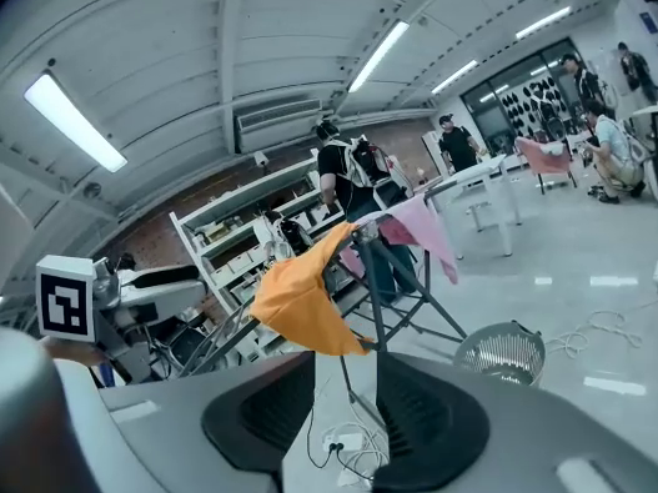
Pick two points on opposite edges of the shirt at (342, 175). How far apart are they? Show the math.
Actual size ≈ 58.9 cm
Opposite edges: (324, 146), (362, 207)
Apparent size = sqrt((362 - 324)^2 + (207 - 146)^2) = 72 px
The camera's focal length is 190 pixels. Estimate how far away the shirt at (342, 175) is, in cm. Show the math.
Depth = focal length * actual size / apparent size = 190 * 58.9 / 72 = 155.4 cm
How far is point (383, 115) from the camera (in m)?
3.456
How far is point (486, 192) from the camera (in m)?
1.363
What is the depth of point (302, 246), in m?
1.738
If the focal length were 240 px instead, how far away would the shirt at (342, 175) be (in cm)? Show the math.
Depth = focal length * actual size / apparent size = 240 * 58.9 / 72 = 196.3 cm
